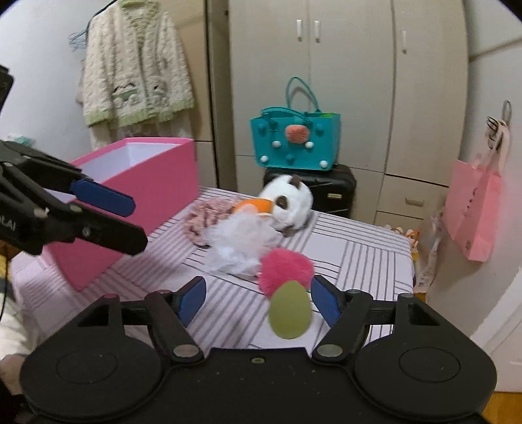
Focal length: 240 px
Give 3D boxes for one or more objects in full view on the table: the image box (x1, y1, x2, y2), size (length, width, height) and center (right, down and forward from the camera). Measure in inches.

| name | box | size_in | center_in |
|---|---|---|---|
| green egg-shaped object | [269, 281, 312, 339] | [1.3, 1.3, 1.7] | [1.0, 3.5, 7.9] |

